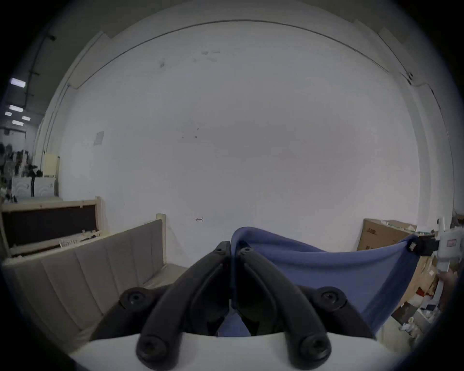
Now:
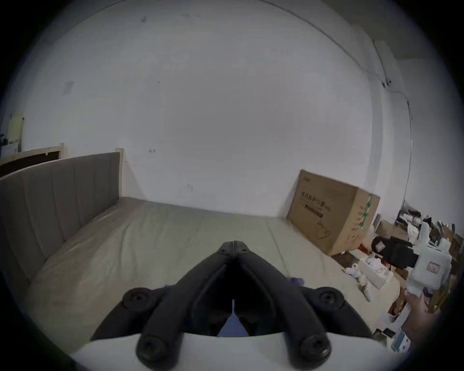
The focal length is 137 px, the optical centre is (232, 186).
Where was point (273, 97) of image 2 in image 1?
[329, 141]
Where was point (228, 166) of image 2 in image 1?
[289, 233]
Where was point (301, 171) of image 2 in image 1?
[364, 221]
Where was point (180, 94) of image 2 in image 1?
[224, 151]
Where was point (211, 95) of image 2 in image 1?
[260, 150]
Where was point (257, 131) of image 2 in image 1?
[318, 187]
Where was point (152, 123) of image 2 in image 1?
[195, 188]
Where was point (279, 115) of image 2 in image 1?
[337, 161]
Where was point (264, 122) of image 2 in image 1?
[324, 174]
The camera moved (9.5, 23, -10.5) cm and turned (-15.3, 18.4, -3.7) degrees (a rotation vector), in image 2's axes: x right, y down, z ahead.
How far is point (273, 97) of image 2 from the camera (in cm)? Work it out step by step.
Same point in image 1: (329, 141)
Lens distortion: too large to triangulate
Depth ~ 94.8 cm
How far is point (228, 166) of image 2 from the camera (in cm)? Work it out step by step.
Same point in image 1: (289, 233)
Lens distortion: too large to triangulate
Depth ~ 102.7 cm
